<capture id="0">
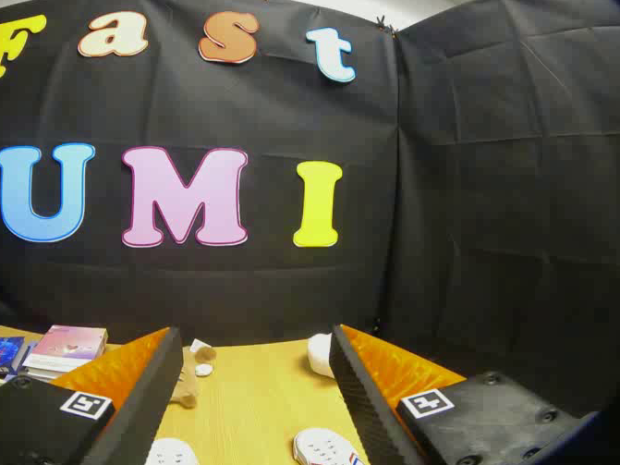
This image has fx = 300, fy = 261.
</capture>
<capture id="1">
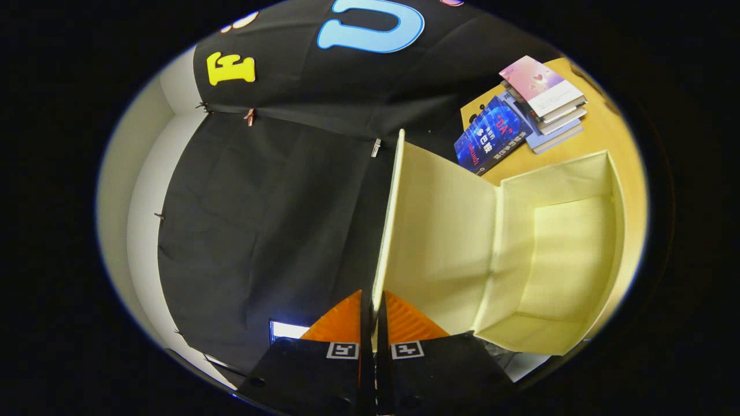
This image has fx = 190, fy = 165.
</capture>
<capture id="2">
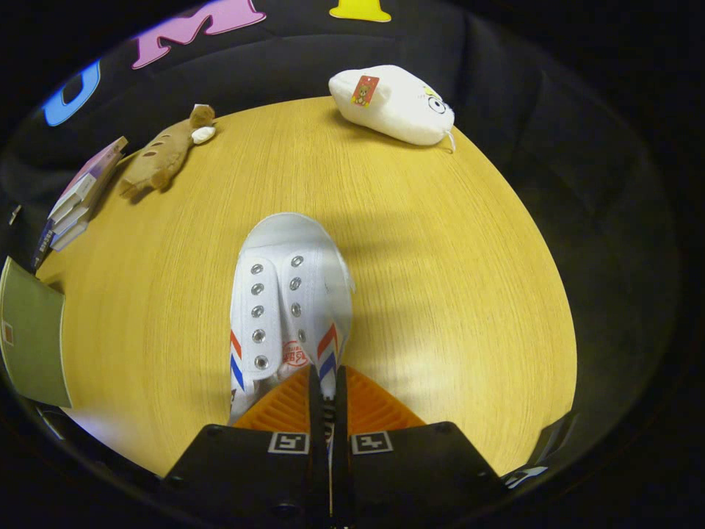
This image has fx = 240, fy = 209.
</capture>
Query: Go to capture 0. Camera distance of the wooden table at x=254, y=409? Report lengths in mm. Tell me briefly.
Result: Roughly 512 mm.
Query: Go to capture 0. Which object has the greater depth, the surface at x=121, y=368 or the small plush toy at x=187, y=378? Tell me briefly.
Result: I think the small plush toy at x=187, y=378.
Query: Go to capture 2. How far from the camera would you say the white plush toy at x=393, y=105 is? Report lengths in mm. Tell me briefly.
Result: Estimated at 220 mm.
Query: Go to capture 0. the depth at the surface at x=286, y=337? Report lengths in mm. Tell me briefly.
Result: 965 mm or so.
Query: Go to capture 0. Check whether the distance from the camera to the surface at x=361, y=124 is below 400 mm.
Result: No.
